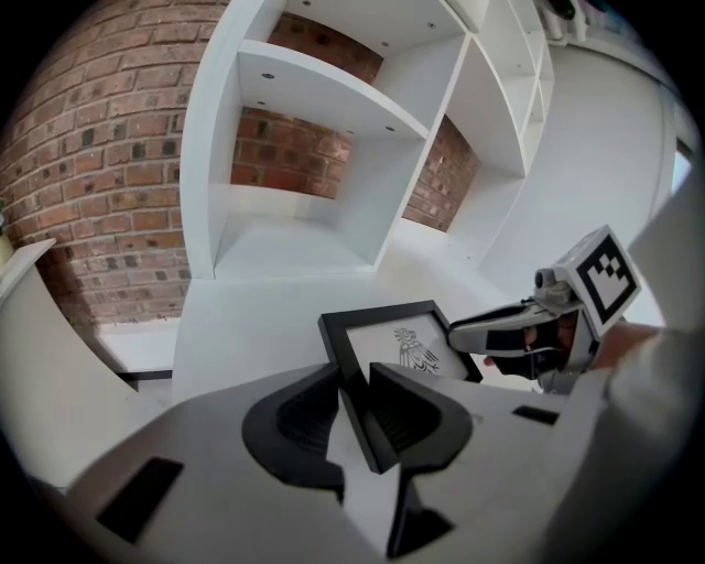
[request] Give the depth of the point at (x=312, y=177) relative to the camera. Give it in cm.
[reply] Roughly 43.2 centimeters.
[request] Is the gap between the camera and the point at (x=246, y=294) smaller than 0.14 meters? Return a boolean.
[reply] false
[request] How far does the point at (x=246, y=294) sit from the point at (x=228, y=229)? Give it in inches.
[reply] Estimated: 6.6 inches.
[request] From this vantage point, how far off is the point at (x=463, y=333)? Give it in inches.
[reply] That's 5.7 inches.
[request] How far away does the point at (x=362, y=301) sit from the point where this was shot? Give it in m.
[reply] Close to 0.241 meters.
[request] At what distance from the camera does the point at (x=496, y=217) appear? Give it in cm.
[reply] It's roughly 60.9 centimeters from the lens.
